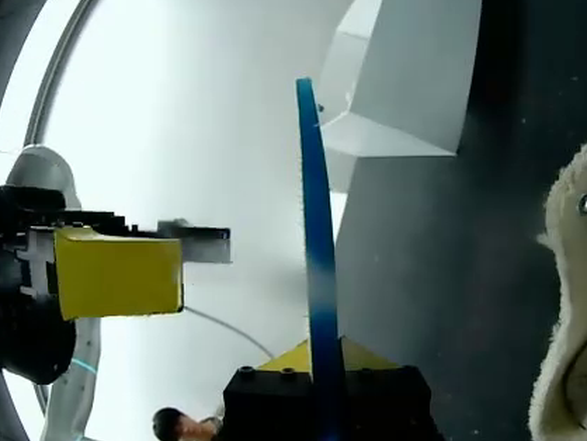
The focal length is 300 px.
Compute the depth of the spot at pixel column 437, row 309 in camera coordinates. about 28.2 cm
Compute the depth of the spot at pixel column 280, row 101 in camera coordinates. about 147.8 cm
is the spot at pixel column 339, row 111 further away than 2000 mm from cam nope
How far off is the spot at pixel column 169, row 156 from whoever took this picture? about 146.5 cm
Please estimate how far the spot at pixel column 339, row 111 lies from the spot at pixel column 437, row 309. about 50.3 cm
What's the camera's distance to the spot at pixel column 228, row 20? about 139.0 cm
